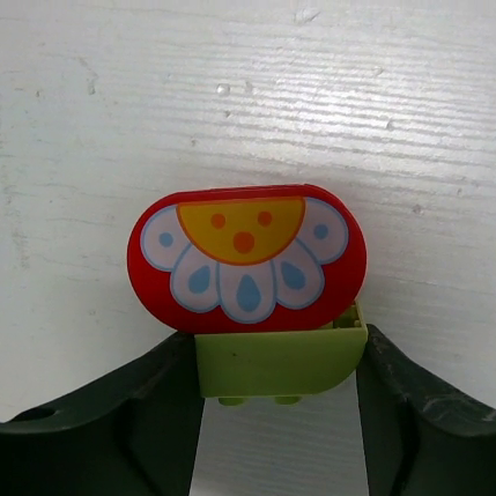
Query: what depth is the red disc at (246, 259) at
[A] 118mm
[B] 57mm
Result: [A]
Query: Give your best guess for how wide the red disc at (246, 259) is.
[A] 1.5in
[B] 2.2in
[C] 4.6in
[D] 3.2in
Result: [A]
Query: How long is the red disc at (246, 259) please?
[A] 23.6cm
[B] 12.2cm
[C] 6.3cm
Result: [C]
